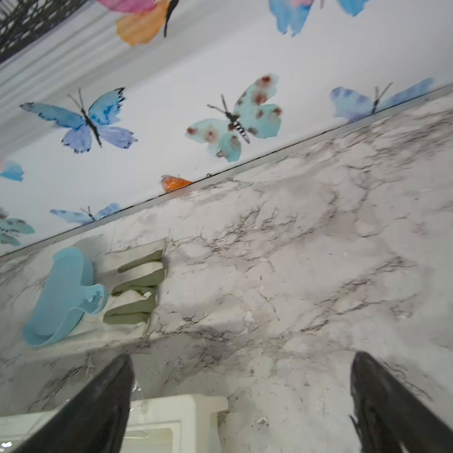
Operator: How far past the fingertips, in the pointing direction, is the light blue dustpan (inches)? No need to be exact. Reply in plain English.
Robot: Along the tool axis, the light blue dustpan sits beyond the tool tip by 10 inches.
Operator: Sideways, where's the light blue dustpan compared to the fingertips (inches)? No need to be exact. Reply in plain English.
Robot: Measured left/right from the fingertips, the light blue dustpan sits 11 inches to the left.
